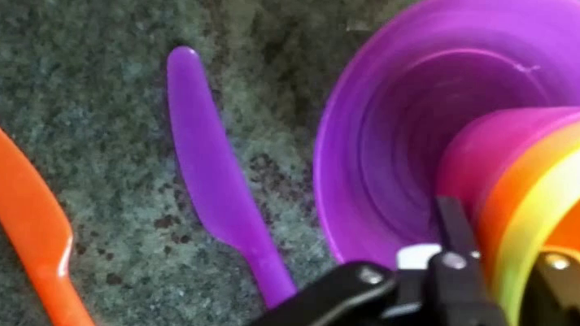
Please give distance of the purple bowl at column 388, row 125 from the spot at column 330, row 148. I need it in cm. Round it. approx. 3 centimeters
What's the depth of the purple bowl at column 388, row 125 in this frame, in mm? approx. 226 millimeters
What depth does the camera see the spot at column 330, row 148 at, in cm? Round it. approx. 22 centimeters
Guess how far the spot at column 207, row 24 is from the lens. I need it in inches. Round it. approx. 9 inches
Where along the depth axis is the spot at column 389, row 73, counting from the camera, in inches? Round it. approx. 9 inches
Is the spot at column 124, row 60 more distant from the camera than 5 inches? yes
